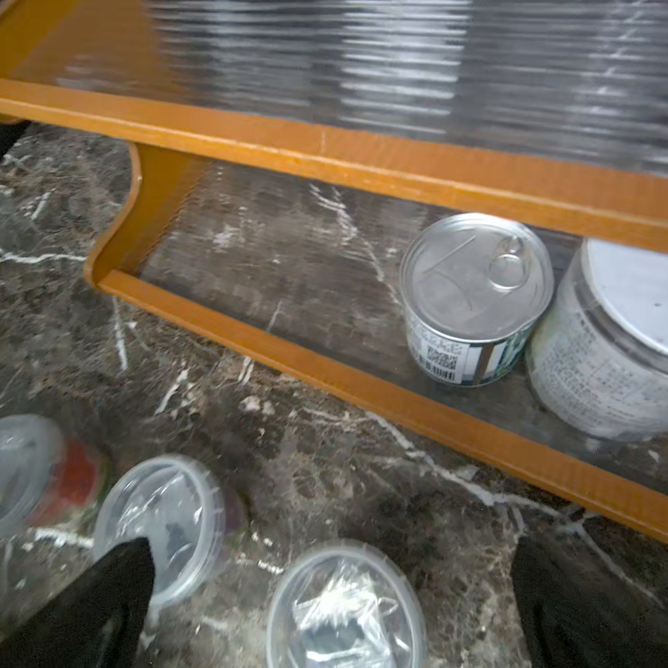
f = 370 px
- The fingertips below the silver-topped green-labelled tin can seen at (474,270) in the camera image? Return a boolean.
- True.
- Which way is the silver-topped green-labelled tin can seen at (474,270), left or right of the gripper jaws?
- Should be right.
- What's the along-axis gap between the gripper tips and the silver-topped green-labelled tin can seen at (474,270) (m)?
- The silver-topped green-labelled tin can seen at (474,270) is 0.130 meters ahead.
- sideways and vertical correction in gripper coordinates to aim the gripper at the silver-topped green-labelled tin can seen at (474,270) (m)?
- The alignment correction needed for the silver-topped green-labelled tin can seen at (474,270) in the gripper frame is 0.076 meters right and 0.032 meters up.
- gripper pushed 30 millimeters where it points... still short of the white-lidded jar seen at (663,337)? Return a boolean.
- True
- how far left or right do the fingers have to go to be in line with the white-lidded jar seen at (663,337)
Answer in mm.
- Close to 112 millimeters right.
